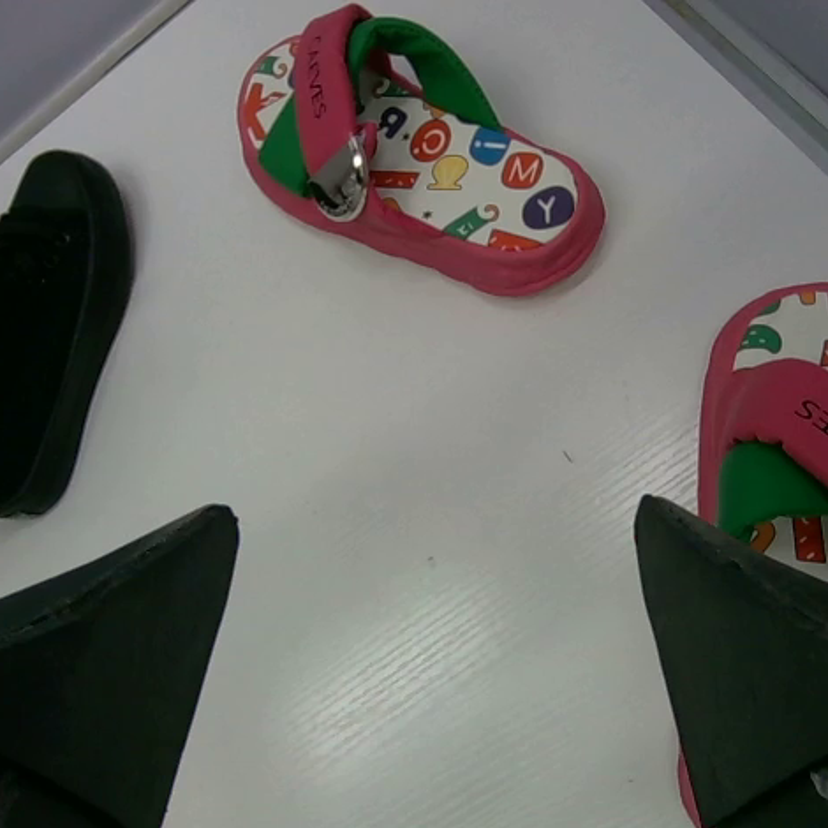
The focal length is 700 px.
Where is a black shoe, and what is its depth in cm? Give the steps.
Location: (23, 326)
Edge pixels: (9, 516), (37, 157)
Size in pixels = √((37 − 9)² + (516 − 157)²) = 360 px
Actual size ≈ 24.1 cm
Distance from the camera = focal length × actual size / size in pixels = 700 × 24.1 / 360 = 46.9 cm
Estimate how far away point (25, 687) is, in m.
0.078
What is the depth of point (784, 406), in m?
0.256
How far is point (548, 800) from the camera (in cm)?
32.7
